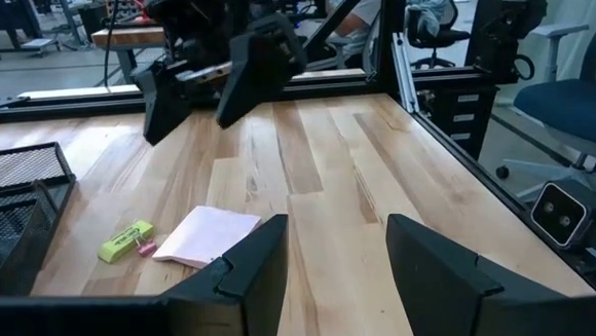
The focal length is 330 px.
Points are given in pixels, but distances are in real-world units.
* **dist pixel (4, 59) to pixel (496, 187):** 599.0 cm
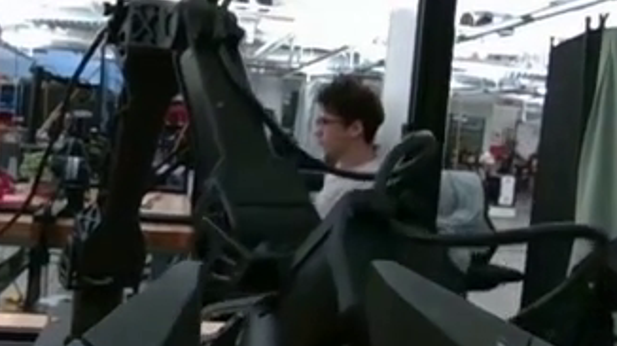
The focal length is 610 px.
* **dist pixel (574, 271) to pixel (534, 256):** 242.1 cm
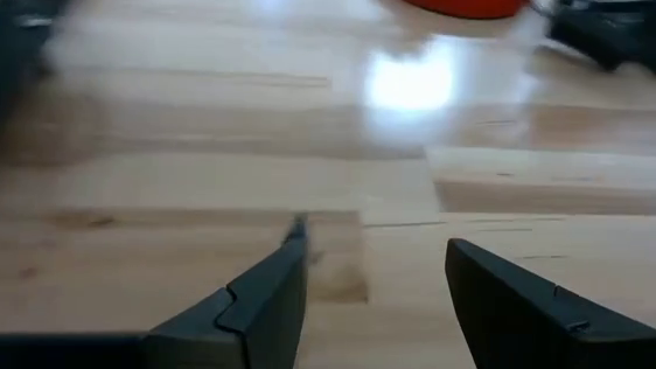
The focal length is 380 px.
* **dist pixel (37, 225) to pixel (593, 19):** 35.7 cm
